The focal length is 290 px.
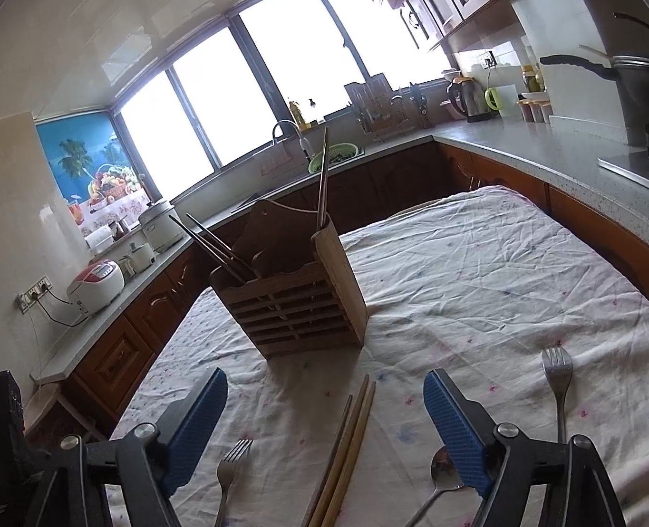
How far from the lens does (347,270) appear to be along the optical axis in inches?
13.12

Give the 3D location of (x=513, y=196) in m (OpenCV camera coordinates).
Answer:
(0.369, -0.142, 0.480)

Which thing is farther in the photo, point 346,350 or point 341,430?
point 346,350

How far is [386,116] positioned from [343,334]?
5.257 ft

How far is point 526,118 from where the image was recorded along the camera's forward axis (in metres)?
0.833

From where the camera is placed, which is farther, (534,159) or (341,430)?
(534,159)

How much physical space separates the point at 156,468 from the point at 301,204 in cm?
146.8

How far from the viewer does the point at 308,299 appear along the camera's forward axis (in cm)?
30.9

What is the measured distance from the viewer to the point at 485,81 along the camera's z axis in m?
1.309

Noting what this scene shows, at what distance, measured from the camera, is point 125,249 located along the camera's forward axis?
1.669 meters

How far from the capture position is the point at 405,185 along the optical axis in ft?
4.477

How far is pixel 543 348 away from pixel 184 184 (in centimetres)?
261.7

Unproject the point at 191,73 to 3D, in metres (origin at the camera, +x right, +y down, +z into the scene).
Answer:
(-1.062, -1.573, 1.835)

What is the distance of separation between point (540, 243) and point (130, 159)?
284.5 cm

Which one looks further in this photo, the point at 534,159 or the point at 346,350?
the point at 534,159

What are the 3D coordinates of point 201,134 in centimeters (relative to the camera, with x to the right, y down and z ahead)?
(-97.3, -106.0, 205.0)

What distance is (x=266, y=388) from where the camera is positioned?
32.3cm

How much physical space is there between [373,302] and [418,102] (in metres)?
1.547

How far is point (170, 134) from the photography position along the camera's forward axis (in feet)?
6.787

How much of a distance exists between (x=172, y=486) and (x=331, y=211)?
57.74 inches

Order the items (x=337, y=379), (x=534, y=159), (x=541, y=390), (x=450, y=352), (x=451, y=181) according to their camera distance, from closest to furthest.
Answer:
(x=541, y=390) → (x=450, y=352) → (x=337, y=379) → (x=534, y=159) → (x=451, y=181)

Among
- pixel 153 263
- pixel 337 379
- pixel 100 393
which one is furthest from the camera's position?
pixel 153 263

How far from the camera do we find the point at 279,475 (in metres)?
0.210
